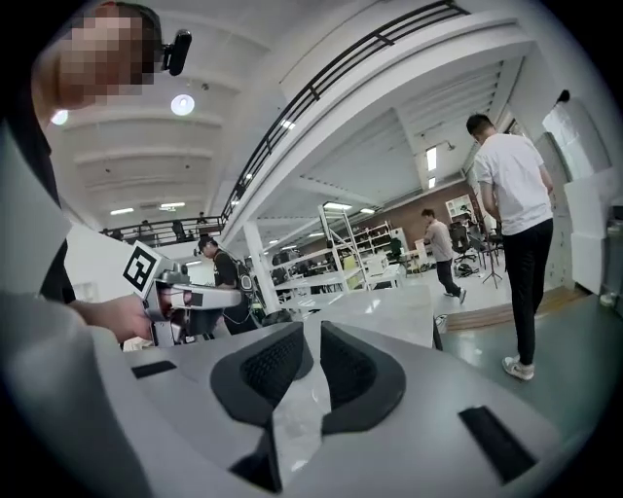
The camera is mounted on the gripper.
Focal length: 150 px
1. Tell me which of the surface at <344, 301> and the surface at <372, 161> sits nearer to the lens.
the surface at <344, 301>
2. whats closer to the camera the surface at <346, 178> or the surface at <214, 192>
the surface at <346, 178>
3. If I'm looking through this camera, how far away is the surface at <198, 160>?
~4.28 m
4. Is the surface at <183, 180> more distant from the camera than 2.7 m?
yep
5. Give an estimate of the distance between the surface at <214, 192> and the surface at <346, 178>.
~5.08 m
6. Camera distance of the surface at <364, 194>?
~4.40 m
